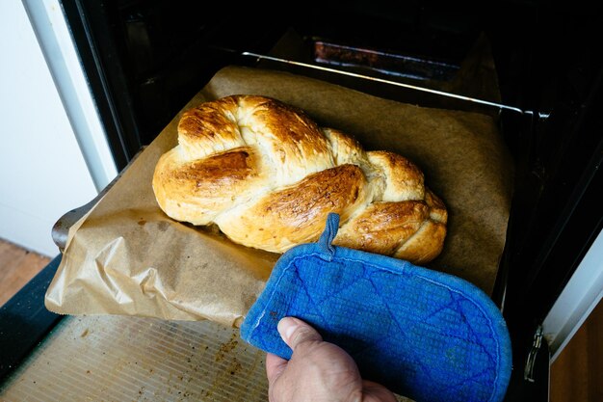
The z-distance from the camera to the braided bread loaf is 62.6 centimetres.
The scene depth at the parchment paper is 60.8 centimetres.
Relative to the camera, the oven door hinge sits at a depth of 72.8 centimetres.
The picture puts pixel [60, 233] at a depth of 64.1 centimetres.
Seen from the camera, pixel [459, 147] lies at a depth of 75.1 centimetres.
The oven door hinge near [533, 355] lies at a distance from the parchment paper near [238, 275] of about 37.2 centimetres.
